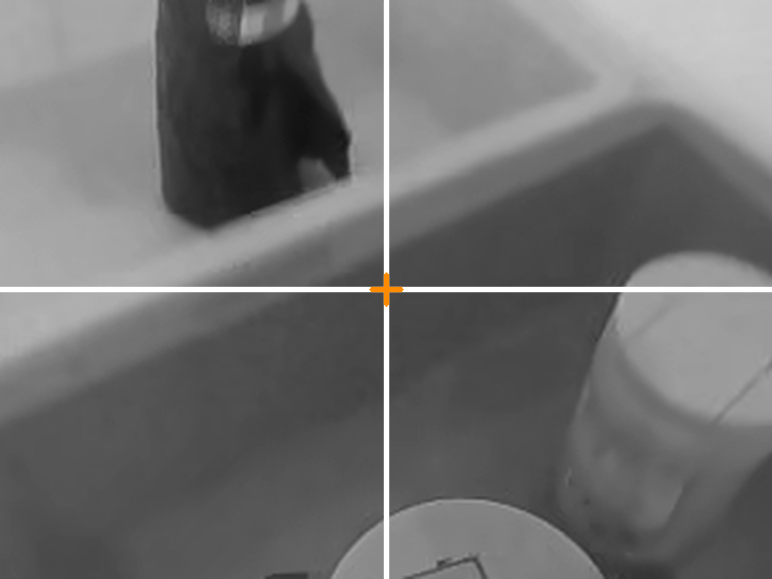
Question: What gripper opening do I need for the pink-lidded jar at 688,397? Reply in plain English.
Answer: My estimate is 0.045 m.

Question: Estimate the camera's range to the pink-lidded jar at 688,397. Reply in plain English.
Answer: It's 0.227 m away.

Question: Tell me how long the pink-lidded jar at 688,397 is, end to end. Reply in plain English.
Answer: About 0.078 m, I think.

